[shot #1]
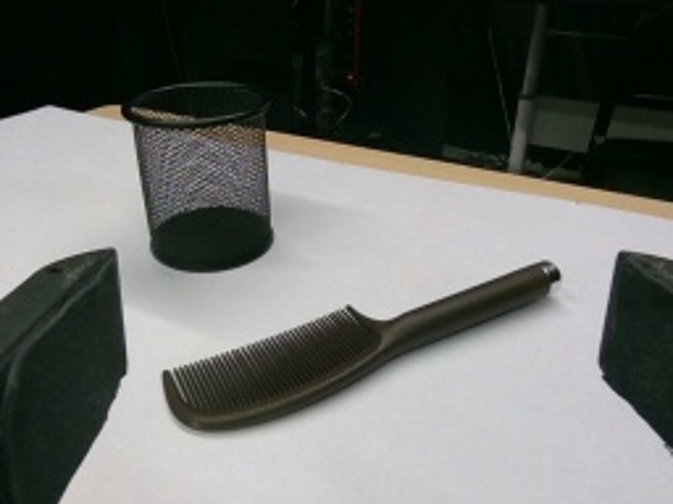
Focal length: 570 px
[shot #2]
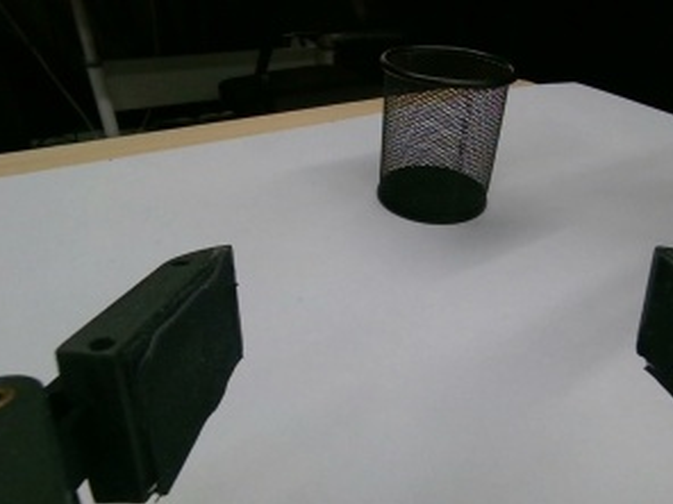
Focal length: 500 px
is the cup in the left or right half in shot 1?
left

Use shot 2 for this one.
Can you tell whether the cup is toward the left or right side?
right

